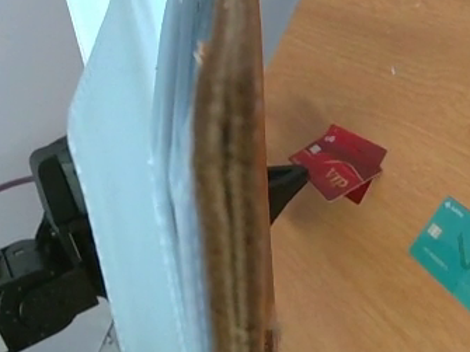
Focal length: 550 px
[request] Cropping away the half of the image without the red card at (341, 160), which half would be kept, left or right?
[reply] right
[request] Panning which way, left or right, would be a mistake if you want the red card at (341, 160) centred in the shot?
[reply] left
